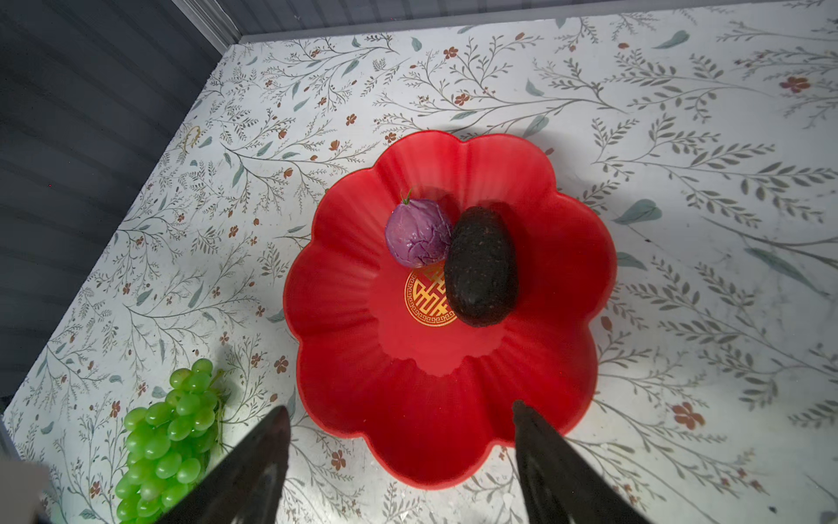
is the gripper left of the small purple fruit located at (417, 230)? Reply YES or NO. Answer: YES
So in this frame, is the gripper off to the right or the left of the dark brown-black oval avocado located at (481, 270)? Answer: Left
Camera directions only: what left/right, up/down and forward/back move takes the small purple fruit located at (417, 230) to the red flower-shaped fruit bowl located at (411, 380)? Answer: Left 4 mm, then down 117 mm, then forward 8 mm
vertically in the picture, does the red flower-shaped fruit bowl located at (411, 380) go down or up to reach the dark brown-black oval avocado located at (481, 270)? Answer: Up
